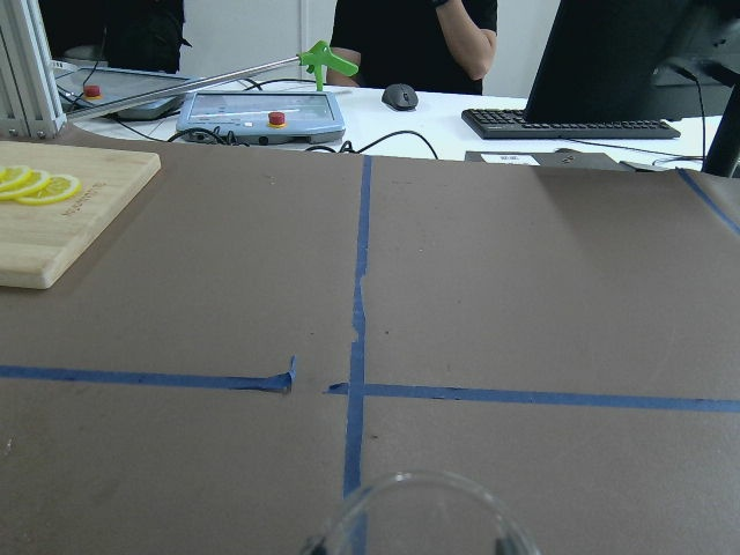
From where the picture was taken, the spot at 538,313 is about 0.425 m away.
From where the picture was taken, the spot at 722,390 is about 0.367 m away.
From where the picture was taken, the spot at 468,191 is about 0.606 m away.
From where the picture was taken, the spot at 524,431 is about 0.326 m away.
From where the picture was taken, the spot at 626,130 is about 1.110 m away.
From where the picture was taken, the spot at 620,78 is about 0.706 m away.
